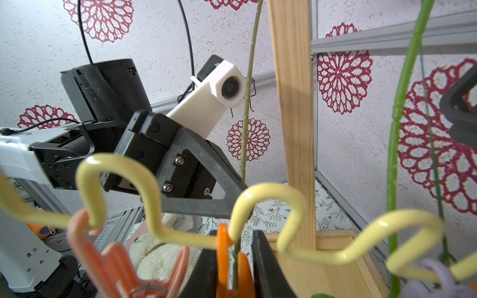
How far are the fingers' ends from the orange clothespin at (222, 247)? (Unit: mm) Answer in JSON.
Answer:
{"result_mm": 32}
